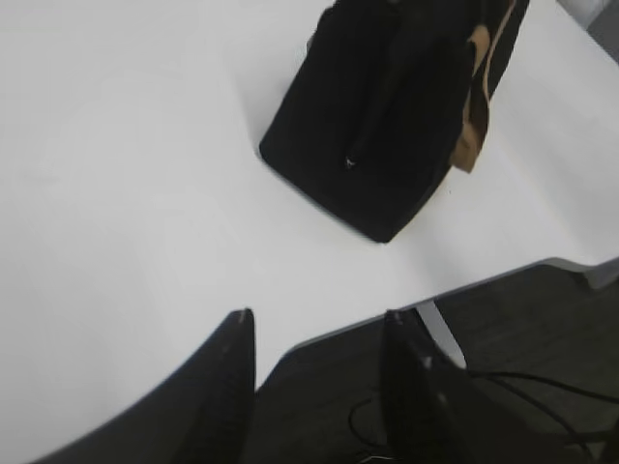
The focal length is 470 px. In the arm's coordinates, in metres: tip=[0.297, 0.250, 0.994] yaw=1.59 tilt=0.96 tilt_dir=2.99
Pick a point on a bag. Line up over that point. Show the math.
Bag: at (342, 110)
Spot straight below the gripper: (233, 452)
Error right in the picture ≈ 0.049 m
Error up in the picture ≈ 0.218 m
Picture right, in the arm's axes = (cos(yaw), sin(yaw)) = (cos(1.59), sin(1.59)) = (-0.019, 1.000)
Picture up, in the arm's axes = (-sin(yaw), cos(yaw)) = (-1.000, -0.019)
Move = error right × picture right + error up × picture up = 0.049 × (-0.019, 1.000) + 0.218 × (-1.000, -0.019) = (-0.219, 0.045) m
Target = tip + move = (0.297, 0.250) + (-0.219, 0.045) = (0.078, 0.295) m
Length of the move = √((-0.219)² + 0.045²) = 0.224 m
Lined up before the move (within 0.02 m)? 0.224 ≥ 0.02, so no
